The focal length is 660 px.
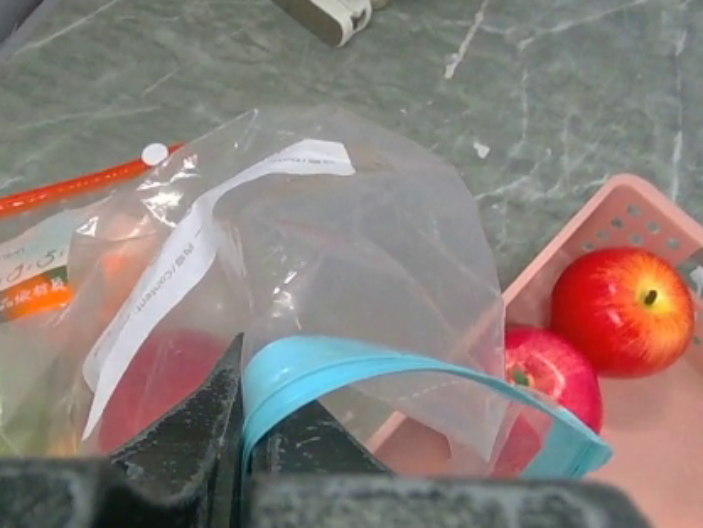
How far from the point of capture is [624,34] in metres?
0.573

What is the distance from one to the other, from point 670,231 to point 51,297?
34.5 cm

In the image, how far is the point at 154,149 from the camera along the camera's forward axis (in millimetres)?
382

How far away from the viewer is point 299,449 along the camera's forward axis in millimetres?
87

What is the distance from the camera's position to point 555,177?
19.56 inches

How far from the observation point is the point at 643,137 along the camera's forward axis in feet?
1.744

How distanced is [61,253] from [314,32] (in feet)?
0.893

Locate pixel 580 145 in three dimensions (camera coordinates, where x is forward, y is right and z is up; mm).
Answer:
(514, 171, 89)

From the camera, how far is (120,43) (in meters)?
0.457

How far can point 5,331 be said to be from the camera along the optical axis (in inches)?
11.83

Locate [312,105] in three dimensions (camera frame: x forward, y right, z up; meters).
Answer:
(0.472, -0.028, 0.113)

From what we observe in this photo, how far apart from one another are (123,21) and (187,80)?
0.068m

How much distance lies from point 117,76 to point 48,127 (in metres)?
0.061

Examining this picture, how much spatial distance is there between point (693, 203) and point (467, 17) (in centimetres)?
22.4

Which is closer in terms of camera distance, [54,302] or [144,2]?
[54,302]

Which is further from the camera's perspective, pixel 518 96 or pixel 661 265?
pixel 518 96

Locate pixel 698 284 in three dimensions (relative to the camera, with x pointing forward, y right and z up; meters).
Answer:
(0.413, 0.207, -0.012)

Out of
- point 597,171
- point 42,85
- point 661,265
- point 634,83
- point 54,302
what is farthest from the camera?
point 634,83

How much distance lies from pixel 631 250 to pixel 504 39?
22.5 centimetres

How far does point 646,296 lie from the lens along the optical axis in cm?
38.3

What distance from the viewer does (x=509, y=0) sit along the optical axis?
559mm

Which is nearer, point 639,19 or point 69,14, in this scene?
point 69,14

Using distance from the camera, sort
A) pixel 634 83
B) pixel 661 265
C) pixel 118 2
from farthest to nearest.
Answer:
pixel 634 83 > pixel 118 2 > pixel 661 265
